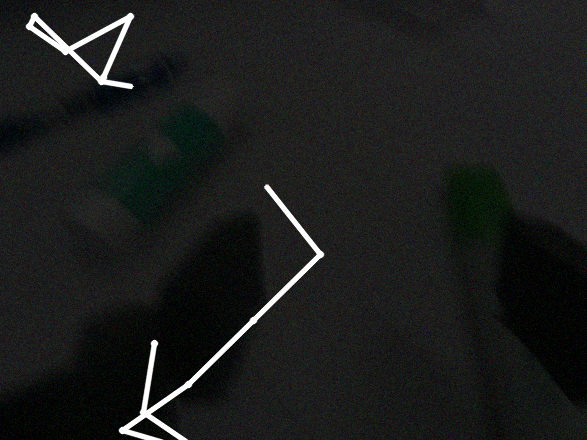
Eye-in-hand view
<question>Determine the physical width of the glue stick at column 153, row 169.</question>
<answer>2.4 cm</answer>
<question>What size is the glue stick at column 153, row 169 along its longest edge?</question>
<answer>9.7 cm</answer>
